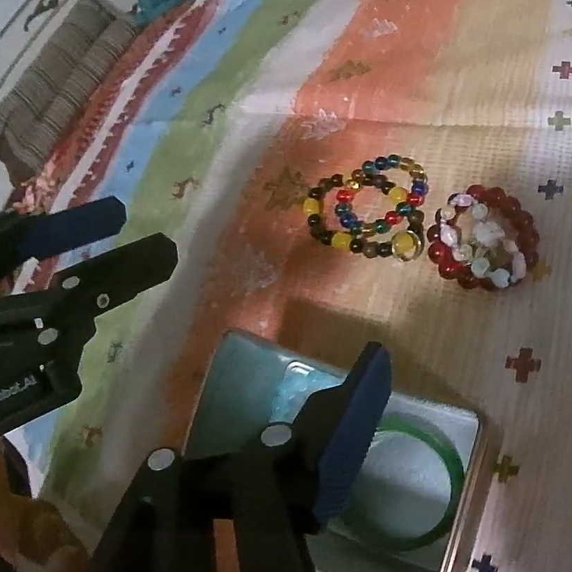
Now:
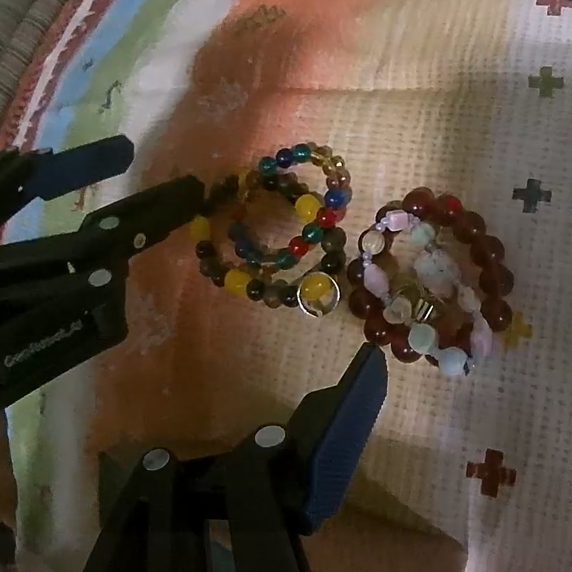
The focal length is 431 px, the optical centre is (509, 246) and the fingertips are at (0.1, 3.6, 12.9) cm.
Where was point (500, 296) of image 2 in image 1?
[531, 246]
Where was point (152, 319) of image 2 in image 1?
[262, 268]
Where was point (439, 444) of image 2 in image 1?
[488, 343]
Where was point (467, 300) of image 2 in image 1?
[510, 247]
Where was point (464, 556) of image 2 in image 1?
[501, 434]
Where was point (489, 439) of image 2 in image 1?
[523, 338]
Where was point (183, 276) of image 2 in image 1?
[292, 239]
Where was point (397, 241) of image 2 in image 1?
[462, 216]
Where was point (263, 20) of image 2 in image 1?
[353, 72]
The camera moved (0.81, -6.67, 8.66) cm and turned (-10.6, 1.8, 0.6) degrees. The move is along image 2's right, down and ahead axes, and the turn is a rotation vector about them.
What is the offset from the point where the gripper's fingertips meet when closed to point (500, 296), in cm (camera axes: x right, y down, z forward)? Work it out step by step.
Match in image 1: (531, 246)
Lens distortion: small
Corrected for the turn = (531, 246) rotated by (10.6, -1.8, -0.6) degrees = (517, 165)
Disparity in y = 165 − 296 = -131 px
Pixels from centre = 165 − 246 = -81 px
Depth = (focal length × move down − pixels from centre × move ahead) / disparity = (431 × (-6.67) − (-81) × 8.66) / (-131) = (-2874.77 − (-701.46)) / (-131) = -2173.31 / (-131) = 16.6 cm
Right of the camera = (x − centre x) × depth / focal length = (500 − 509) × 16.6 / 431 = -0.3 cm
Down from the camera = (y − centre y) × depth / focal length = (296 − 246) × 16.6 / 431 = 1.9 cm
From the fingertips = (right, down, depth) − fingertips = (-0.3, 1.9, 16.6) − (0.1, 3.6, 12.9) = (-0.4, -1.7, 3.7) cm
Would the fingertips close on that exact spot? no
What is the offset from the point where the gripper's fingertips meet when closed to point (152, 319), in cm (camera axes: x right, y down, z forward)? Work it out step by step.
Match in image 1: (262, 268)
Lens distortion: too large to triangulate
Depth ≈ 16.2 cm
Right of the camera ≈ -18.4 cm
Down from the camera ≈ 3.8 cm
From the fingertips = (right, down, depth) − fingertips = (-18.4, 3.8, 16.2) − (0.1, 3.6, 12.9) = (-18.5, 0.2, 3.3) cm
Would the fingertips close on that exact spot? no
